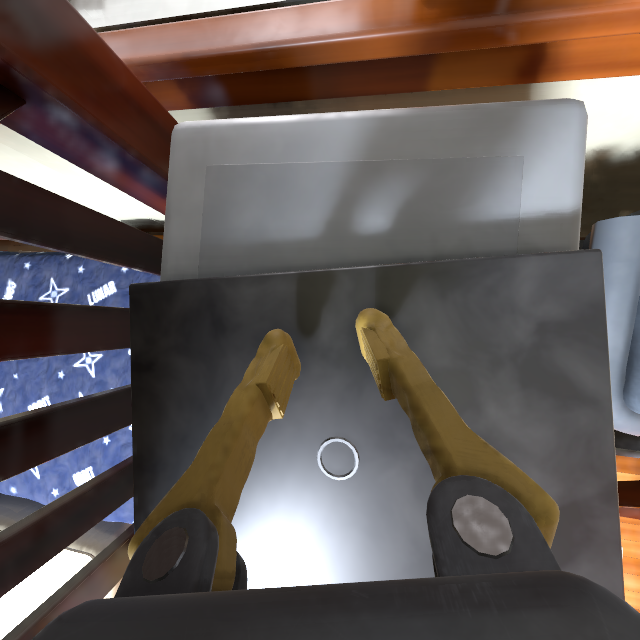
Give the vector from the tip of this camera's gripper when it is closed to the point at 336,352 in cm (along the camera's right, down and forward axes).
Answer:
(0.7, 0.8, 2.1)

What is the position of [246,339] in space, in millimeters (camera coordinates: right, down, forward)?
(-49, 13, 166)

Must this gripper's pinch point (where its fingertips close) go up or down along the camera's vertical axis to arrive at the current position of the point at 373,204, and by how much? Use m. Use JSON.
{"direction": "up", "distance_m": 0.096}

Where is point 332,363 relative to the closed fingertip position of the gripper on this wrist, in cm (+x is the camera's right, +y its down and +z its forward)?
(0.4, 1.5, 2.1)

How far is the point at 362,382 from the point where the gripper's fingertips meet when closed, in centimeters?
3.9

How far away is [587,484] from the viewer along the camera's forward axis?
0.438 ft

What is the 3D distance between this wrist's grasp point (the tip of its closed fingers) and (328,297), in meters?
0.035

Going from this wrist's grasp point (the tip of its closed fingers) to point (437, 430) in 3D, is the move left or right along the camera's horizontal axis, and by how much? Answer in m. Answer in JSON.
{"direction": "right", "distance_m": 0.027}

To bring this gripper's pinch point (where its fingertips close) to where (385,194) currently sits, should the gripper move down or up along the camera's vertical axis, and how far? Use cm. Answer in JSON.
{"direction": "up", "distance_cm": 10.2}

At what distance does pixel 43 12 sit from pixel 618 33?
0.472m

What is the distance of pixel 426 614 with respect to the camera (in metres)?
0.030

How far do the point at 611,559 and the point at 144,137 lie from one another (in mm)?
445

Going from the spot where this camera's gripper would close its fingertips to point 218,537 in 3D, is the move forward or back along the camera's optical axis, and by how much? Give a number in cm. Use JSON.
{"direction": "back", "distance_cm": 7.6}

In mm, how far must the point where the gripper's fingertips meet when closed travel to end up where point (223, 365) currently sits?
79

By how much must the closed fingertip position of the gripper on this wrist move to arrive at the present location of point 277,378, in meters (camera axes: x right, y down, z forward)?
(-0.023, 0.013, -0.024)

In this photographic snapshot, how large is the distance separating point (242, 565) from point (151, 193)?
0.362m

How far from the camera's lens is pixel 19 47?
14.6cm

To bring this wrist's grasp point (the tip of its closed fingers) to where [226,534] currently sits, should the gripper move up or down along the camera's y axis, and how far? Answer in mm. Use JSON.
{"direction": "down", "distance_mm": 42}

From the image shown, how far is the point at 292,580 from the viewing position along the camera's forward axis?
0.518ft

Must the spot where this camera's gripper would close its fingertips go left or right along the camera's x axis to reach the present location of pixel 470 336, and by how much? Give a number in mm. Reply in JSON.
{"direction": "right", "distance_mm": 84}
